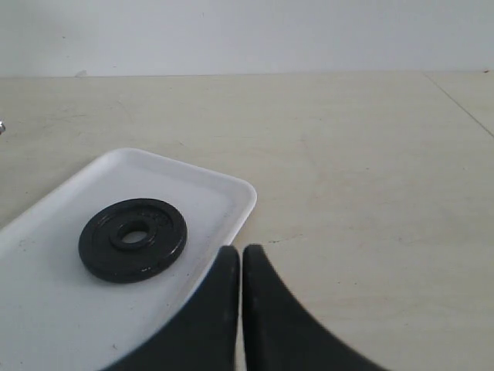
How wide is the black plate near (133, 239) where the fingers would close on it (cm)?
9.1 cm
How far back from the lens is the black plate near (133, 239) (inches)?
13.9 in
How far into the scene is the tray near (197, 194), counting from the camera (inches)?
16.0 in
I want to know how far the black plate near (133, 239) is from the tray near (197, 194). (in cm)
8.4 cm
